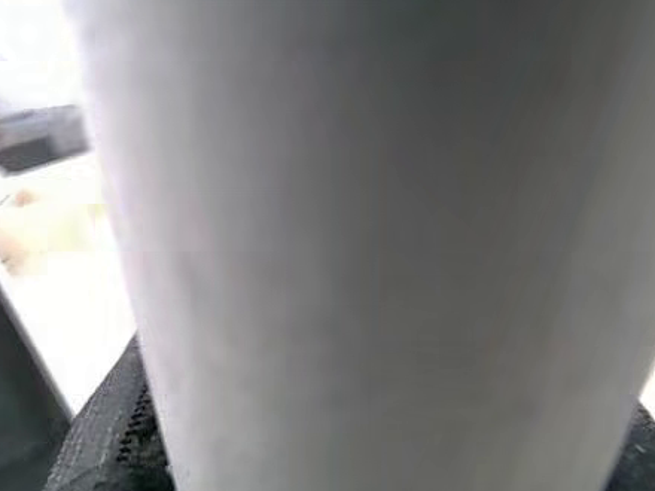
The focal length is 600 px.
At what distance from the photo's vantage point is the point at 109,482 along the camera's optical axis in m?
0.061

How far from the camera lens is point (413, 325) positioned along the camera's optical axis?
49 mm

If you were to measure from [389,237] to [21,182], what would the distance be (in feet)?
1.236

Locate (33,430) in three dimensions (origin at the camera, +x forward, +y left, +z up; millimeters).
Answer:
(262, 130, -82)

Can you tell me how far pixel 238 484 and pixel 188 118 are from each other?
0.120ft

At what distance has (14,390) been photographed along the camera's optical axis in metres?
0.280

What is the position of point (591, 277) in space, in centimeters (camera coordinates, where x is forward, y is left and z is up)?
(4.8, -2.0, -0.2)

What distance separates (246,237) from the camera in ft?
0.150

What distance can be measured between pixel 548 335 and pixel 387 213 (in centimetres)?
1.8

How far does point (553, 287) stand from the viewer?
4.8 cm

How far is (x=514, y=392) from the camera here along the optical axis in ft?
0.175

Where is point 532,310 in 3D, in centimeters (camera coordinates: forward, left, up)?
(4.9, -1.6, -0.5)

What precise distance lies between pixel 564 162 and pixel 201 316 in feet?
0.102

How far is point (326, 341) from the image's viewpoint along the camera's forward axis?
50mm

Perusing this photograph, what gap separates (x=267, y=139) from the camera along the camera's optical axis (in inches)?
1.63

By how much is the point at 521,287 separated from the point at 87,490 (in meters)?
0.047

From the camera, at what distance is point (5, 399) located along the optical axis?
0.908 ft
